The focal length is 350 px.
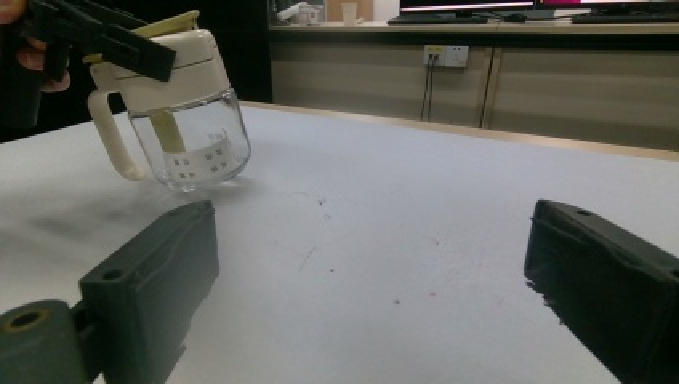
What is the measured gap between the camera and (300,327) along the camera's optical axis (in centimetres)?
18.4

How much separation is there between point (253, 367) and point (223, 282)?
6.7 centimetres

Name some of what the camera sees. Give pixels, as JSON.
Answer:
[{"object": "tilted glass jug", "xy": [188, 112]}]

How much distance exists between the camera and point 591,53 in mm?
1222

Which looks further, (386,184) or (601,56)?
(601,56)

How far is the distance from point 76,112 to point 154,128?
0.713 metres

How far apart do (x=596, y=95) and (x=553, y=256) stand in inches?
60.86

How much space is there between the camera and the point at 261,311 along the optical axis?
0.194 metres

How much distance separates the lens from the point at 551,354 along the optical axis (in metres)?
0.163

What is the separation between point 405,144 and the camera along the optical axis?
413mm

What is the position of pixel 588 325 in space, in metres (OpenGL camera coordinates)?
(0.048, -0.026, -0.066)

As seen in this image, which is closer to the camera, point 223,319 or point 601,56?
point 223,319

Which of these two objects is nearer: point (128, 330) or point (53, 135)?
point (128, 330)

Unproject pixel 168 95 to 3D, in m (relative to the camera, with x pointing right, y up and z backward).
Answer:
(-0.121, 0.069, -0.247)

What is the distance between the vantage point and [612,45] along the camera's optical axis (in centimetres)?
106.6

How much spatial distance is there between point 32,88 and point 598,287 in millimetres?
339

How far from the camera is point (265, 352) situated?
170 mm

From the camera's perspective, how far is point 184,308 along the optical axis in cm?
7.6
